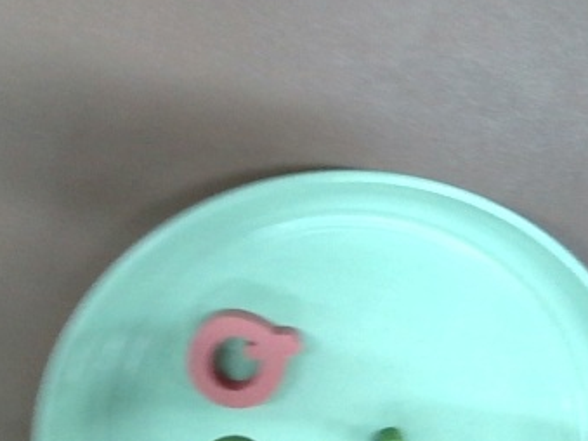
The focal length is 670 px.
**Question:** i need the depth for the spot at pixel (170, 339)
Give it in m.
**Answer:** 0.222 m

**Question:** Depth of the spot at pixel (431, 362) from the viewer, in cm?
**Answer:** 22.2 cm

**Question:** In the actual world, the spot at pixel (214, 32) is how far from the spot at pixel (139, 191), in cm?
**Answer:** 5.6 cm

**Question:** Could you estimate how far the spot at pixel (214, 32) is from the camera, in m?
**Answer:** 0.211 m

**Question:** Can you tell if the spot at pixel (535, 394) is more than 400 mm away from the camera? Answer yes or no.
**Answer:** No

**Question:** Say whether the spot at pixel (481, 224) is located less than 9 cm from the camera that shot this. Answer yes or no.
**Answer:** No

